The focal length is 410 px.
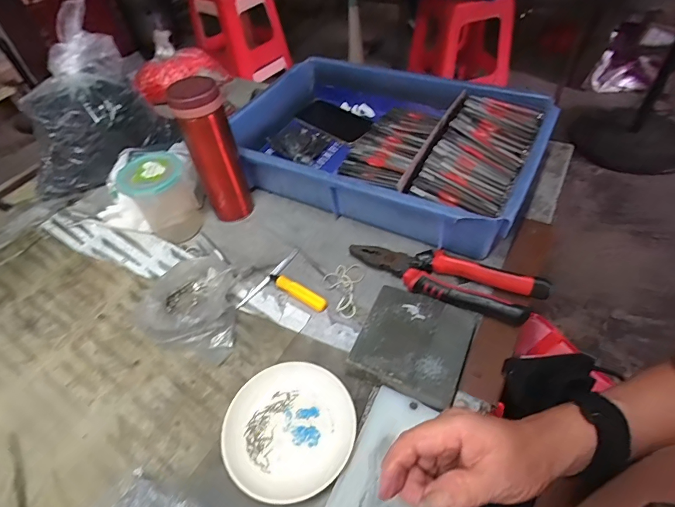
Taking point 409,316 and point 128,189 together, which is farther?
point 128,189

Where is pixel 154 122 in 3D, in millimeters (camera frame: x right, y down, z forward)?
(-299, -214, 666)

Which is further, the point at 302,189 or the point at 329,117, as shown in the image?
the point at 329,117

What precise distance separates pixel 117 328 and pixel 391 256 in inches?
13.24

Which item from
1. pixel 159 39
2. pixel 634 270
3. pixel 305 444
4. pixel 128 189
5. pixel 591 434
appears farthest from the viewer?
pixel 634 270

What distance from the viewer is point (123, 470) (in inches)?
14.53

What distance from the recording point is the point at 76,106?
57.3cm

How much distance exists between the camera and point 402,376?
379 mm

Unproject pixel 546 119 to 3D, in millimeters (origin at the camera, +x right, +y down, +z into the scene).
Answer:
(296, -190, 579)

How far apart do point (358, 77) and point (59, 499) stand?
70.1 cm

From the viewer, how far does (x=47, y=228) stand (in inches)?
24.00

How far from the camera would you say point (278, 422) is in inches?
15.17

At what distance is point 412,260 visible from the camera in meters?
0.487

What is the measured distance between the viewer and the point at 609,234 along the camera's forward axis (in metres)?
1.314

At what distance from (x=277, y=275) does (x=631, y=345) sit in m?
1.041

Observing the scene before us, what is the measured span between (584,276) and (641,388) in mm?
1037

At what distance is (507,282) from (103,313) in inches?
18.80

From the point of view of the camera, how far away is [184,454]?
0.376m

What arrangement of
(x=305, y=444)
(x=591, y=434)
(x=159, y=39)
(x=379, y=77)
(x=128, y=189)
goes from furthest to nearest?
(x=159, y=39) → (x=379, y=77) → (x=128, y=189) → (x=305, y=444) → (x=591, y=434)

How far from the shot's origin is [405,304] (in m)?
0.433

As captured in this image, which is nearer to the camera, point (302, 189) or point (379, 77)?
point (302, 189)

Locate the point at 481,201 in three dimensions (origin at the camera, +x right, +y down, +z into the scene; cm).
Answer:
(17.7, -6.4, 50.3)

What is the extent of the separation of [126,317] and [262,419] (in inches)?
8.85
